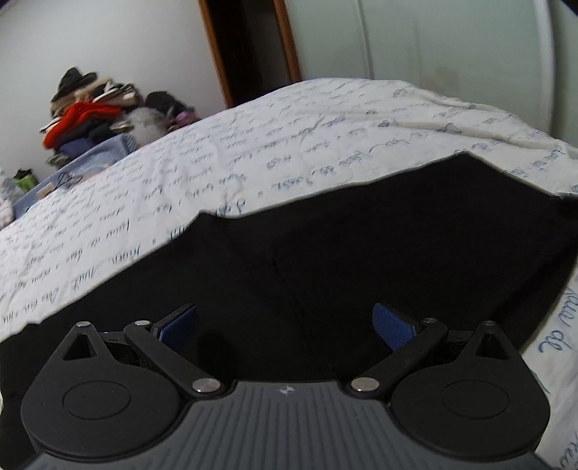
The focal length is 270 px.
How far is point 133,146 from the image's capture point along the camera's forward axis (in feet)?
3.652

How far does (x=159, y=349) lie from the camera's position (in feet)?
0.244

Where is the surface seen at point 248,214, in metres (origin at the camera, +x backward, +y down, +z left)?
(-0.245, -0.025, 0.037)

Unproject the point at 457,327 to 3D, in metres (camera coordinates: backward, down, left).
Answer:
(-0.117, 0.044, -0.088)

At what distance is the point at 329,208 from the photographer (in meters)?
0.222

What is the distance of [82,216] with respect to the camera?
1.225 feet

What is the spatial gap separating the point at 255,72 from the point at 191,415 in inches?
170.82

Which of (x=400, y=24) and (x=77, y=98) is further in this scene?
(x=77, y=98)

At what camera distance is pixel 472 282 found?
0.452ft

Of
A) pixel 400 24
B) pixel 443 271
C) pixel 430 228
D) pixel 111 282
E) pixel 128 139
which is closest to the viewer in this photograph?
pixel 443 271

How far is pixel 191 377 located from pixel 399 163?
284 millimetres

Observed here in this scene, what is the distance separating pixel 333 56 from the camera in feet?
3.683

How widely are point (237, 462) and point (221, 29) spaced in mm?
3436

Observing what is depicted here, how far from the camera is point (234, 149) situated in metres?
0.406

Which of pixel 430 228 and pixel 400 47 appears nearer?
pixel 430 228

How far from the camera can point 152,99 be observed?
6.801ft

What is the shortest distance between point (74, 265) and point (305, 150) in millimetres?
334

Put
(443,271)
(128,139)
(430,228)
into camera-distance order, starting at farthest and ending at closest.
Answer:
(128,139) > (430,228) > (443,271)

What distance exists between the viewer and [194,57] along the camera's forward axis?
7.022 feet

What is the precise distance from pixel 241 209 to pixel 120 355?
19.8 cm

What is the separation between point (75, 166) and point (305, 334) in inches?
55.00

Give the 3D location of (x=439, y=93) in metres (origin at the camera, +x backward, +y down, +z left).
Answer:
(-0.678, -0.474, -0.478)

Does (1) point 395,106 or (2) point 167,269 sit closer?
(2) point 167,269
